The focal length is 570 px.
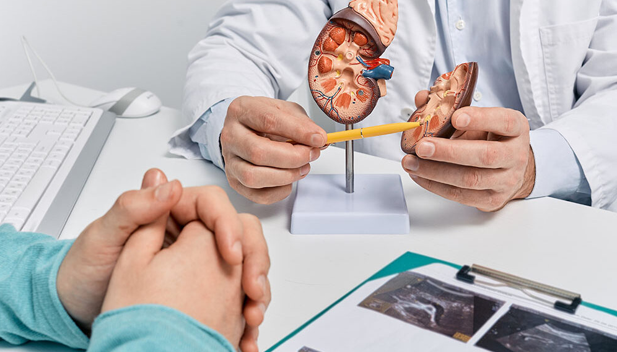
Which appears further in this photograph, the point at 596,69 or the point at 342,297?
the point at 596,69

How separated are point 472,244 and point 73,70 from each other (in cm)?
181

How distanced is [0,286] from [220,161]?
49 centimetres

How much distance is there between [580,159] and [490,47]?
389mm

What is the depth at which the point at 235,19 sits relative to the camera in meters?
1.32

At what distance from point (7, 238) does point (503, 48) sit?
3.33 feet

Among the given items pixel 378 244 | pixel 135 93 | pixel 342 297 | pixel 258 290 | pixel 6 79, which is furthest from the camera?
pixel 6 79

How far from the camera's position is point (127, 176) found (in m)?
1.00

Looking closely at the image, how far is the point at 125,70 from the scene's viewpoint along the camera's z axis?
2.19 metres

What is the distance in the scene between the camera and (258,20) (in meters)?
1.29

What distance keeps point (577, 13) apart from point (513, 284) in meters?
0.75

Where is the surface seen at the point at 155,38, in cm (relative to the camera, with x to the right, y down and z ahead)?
(-58, -52, 217)

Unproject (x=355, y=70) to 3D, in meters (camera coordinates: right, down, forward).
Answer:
(0.07, -0.15, 0.81)

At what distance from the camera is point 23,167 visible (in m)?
0.91

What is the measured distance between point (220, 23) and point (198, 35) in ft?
2.89

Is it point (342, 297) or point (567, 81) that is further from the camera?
point (567, 81)

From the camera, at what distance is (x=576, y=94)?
1.24 metres

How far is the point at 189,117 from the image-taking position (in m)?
1.13

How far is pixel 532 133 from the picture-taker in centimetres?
93

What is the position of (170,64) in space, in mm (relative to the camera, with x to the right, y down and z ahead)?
(-541, -435, 2230)

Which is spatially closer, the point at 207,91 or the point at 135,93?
the point at 207,91

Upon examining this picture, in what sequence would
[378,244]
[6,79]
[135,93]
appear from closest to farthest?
[378,244] → [135,93] → [6,79]

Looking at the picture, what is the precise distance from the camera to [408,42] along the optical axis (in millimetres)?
1217
